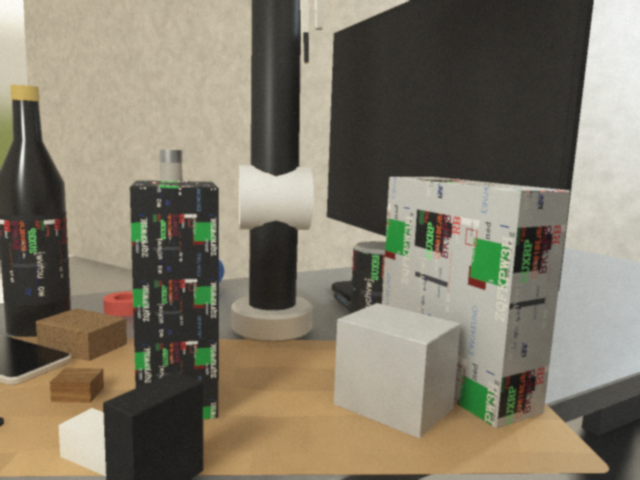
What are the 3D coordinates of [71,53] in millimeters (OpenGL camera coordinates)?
(-2036, 1528, -4260)

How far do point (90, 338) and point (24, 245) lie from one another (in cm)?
15.0

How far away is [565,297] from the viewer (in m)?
0.903

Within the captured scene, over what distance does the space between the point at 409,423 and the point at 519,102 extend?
37.9 cm

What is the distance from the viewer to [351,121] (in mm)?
974

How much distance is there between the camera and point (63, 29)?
4.277 meters

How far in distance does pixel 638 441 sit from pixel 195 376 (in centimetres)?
204.3

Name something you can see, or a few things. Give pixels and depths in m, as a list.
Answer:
- block (77, 385): 0.480 m
- box (155, 431): 0.343 m

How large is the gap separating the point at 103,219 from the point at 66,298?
393.7 centimetres

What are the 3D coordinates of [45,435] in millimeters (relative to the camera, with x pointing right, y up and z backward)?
(-226, -161, -428)

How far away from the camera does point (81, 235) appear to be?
14.805 feet

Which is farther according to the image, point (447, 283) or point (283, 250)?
point (283, 250)

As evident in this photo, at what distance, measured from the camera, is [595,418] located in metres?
1.939

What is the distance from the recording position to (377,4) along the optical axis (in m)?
2.759

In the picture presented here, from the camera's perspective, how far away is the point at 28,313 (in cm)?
63.4

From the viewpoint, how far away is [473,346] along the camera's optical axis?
0.481 metres

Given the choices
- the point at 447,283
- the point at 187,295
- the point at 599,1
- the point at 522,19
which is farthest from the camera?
the point at 599,1
